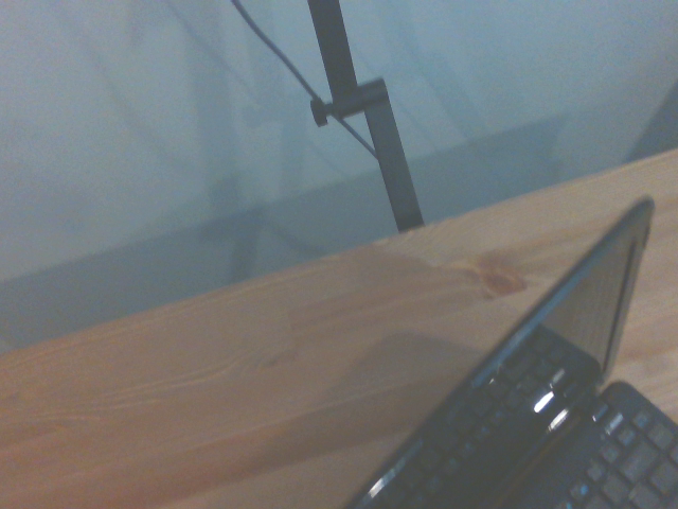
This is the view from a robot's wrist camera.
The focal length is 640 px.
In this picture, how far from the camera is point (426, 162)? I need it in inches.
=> I'd say 38.5 in.
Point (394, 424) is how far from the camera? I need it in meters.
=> Depth: 0.489 m.
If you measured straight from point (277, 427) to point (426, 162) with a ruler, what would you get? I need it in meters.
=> Looks like 0.582 m.
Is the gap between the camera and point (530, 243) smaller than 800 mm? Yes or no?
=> yes
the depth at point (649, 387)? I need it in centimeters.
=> 47.2 cm, roughly.
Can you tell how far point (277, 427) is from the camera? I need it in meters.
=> 0.501 m or so.
